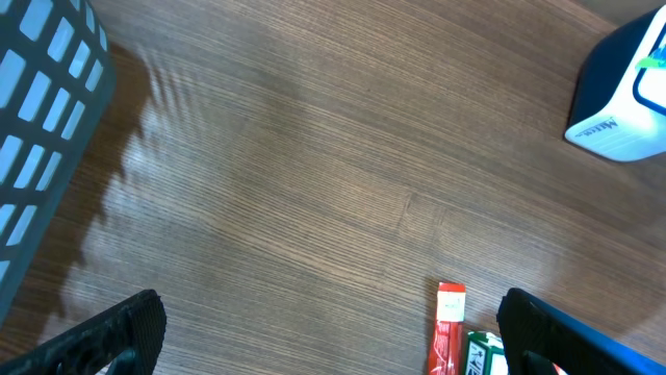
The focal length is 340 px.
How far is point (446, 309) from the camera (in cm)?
30.3
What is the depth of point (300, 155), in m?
0.304
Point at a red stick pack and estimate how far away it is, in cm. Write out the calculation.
Location: (447, 336)
Endpoints: (435, 328), (462, 331)
Size in pixels = sqrt((462 - 435)^2 + (331 - 328)^2) = 27 px
Actual size: about 2.5 cm
Distance = focal length * actual size / size in pixels = 340 * 2.5 / 27 = 31.5 cm
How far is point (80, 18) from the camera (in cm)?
19.9
